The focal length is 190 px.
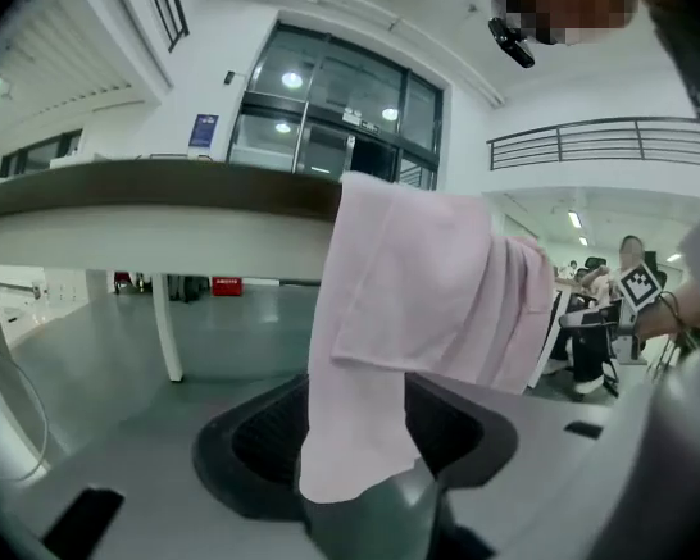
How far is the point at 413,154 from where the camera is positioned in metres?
3.007

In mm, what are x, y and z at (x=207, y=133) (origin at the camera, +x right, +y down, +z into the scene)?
(-1753, -1772, 1724)

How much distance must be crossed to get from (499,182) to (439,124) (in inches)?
67.39

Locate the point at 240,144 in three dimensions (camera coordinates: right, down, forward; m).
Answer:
(-1.543, -1.893, 2.188)

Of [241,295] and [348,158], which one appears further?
[348,158]

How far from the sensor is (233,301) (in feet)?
5.844

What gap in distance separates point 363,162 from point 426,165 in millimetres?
1319

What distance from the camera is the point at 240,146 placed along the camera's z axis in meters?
2.197

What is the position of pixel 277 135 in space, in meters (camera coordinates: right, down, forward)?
(-1.055, -2.082, 2.327)

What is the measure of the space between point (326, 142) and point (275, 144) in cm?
75.0

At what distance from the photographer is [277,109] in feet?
6.993

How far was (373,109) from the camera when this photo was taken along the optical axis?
2.708m

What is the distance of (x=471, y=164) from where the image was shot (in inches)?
126.77

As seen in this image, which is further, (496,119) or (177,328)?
(496,119)

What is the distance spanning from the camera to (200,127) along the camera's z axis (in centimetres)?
166.6

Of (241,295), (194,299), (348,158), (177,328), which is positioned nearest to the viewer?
(177,328)

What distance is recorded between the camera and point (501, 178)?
9.974 ft

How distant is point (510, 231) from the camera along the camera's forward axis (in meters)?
4.231

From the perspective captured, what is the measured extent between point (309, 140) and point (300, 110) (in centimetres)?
46.5

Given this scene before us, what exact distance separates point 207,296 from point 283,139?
2353mm

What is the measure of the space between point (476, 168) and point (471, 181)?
0.374 metres

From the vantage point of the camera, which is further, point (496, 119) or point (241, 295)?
point (496, 119)

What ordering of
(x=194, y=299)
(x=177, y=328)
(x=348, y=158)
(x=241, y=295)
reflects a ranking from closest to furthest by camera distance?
(x=177, y=328)
(x=194, y=299)
(x=241, y=295)
(x=348, y=158)
